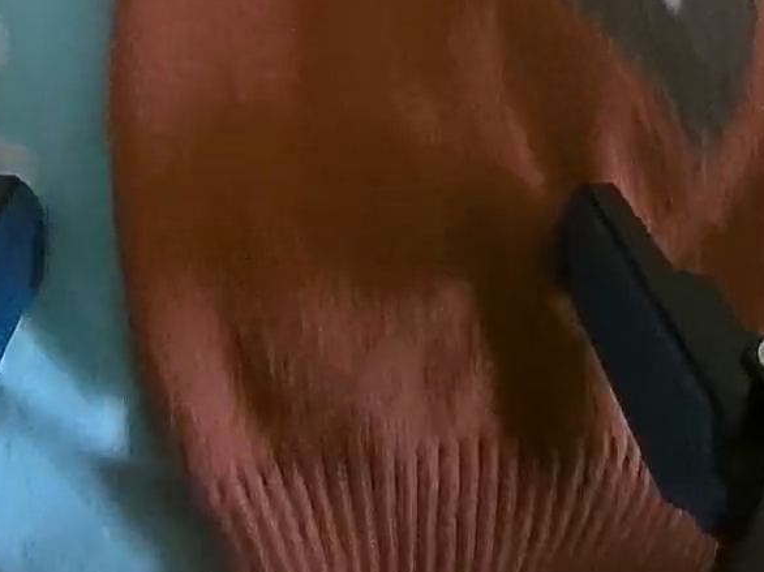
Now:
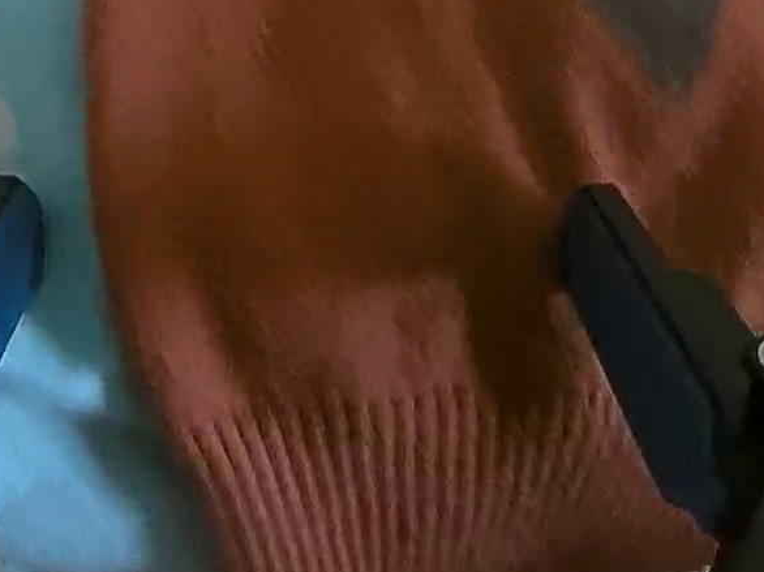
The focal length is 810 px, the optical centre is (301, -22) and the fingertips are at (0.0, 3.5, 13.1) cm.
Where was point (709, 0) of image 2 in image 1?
[741, 45]
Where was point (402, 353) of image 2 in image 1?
[428, 406]
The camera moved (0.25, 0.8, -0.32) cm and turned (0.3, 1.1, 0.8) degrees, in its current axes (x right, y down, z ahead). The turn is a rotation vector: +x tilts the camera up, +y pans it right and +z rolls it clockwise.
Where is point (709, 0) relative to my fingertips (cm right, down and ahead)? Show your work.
In image 1: (741, 45)
Lens distortion: too large to triangulate
Estimated depth ≈ 14.5 cm
Right of the camera ≈ 8.0 cm
Down from the camera ≈ 0.4 cm
Offset = (right, down, depth) − fingertips = (8.0, 0.4, 14.5) − (0.0, 3.5, 13.1) = (8.0, -3.1, 1.4) cm
Between the fingers? no
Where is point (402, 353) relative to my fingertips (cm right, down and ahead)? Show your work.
In image 1: (428, 406)
Lens distortion: too large to triangulate
Estimated depth ≈ 10.9 cm
Right of the camera ≈ 1.5 cm
Down from the camera ≈ 5.5 cm
Offset = (right, down, depth) − fingertips = (1.5, 5.5, 10.9) − (0.0, 3.5, 13.1) = (1.5, 2.0, -2.2) cm
Between the fingers? maybe
